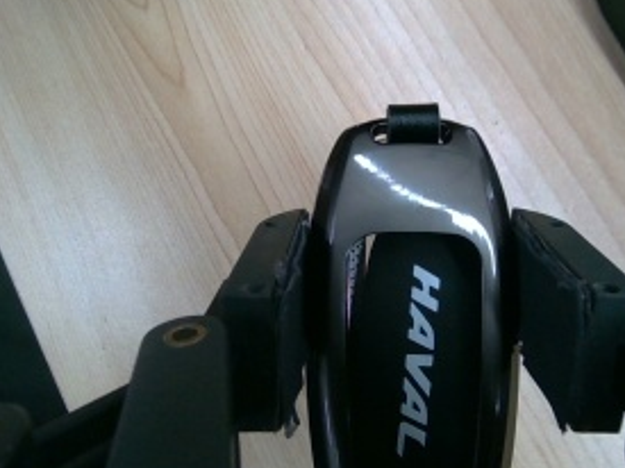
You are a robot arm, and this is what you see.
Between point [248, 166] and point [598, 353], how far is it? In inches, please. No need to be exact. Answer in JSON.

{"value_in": 6}

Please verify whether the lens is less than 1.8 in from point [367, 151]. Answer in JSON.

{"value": false}

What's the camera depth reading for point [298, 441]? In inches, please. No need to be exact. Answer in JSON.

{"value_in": 8}

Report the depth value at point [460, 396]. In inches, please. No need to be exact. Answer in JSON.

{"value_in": 3}

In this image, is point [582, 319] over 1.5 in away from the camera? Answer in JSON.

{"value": true}

